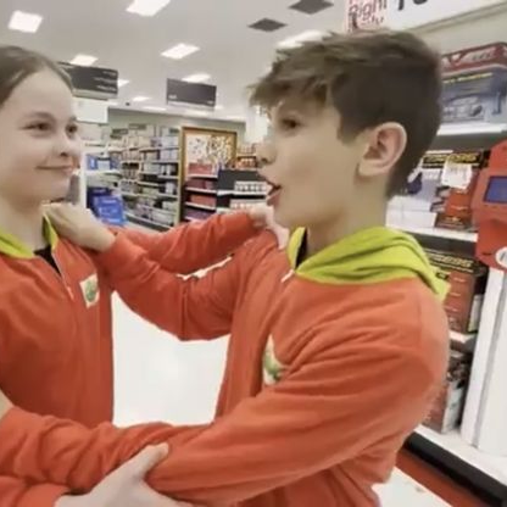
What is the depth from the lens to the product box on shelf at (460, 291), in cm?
208.0
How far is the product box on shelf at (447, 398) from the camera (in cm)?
214.8
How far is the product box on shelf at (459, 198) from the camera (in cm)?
210.2
